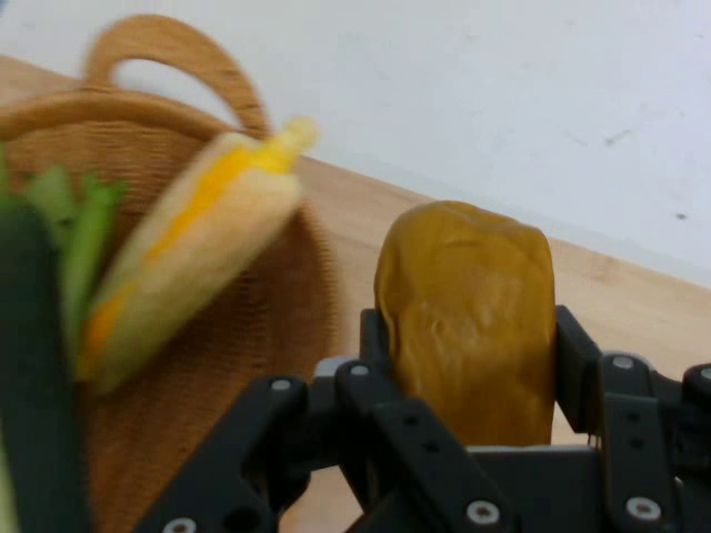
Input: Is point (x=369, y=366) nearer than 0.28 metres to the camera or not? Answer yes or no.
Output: Yes
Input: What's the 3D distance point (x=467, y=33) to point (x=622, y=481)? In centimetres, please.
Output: ~44.4 centimetres
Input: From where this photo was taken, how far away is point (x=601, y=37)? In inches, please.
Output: ~19.5 inches
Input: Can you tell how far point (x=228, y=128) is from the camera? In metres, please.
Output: ~0.375 metres
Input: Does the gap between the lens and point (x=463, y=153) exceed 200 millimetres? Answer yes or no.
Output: Yes
